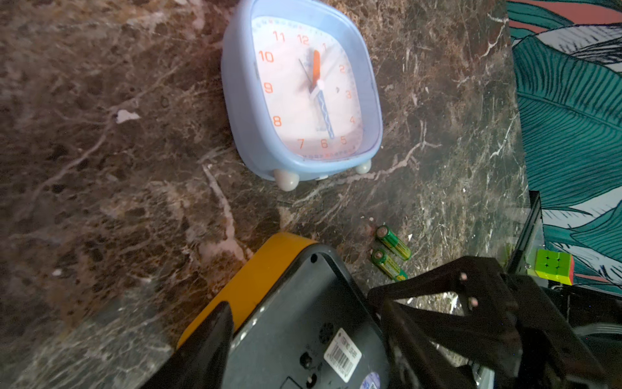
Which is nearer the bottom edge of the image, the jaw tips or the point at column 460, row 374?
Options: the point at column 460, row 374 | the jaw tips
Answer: the point at column 460, row 374
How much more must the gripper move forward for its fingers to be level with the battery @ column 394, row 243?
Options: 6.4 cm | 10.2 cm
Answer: 10.2 cm
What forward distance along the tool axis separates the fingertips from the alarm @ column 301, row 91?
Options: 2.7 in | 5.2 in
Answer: 2.7 in
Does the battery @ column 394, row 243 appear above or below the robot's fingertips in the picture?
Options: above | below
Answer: above
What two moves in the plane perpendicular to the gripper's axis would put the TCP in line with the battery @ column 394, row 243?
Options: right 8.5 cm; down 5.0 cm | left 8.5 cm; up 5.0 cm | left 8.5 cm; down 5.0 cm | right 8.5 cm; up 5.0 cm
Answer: right 8.5 cm; down 5.0 cm
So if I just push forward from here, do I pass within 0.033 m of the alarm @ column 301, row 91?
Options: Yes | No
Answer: No
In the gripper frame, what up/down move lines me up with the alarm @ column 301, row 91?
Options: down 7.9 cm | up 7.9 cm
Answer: up 7.9 cm
